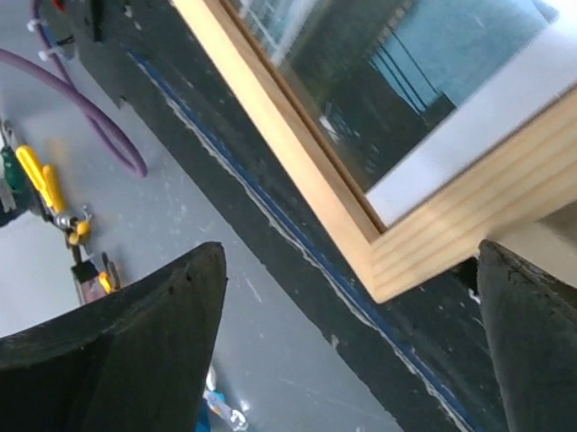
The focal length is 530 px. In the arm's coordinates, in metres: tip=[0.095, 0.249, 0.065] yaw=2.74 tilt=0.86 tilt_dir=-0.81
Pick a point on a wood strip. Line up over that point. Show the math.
Wood strip: at (240, 61)
Spot straight below the gripper: (423, 211)
Error right in the picture ≈ -0.093 m
Error up in the picture ≈ 0.028 m
Picture right, in the arm's axes = (cos(yaw), sin(yaw)) = (cos(2.74), sin(2.74)) = (-0.920, 0.391)
Picture up, in the arm's axes = (-sin(yaw), cos(yaw)) = (-0.391, -0.920)
Move = error right × picture right + error up × picture up = -0.093 × (-0.920, 0.391) + 0.028 × (-0.391, -0.920) = (0.075, -0.062) m
Goal = tip + move = (0.095, 0.249) + (0.075, -0.062) = (0.170, 0.187) m
Length of the move = √(0.075² + (-0.062)²) = 0.097 m
Lined up before moving (within 0.02 m)? 0.097 ≥ 0.02, so no
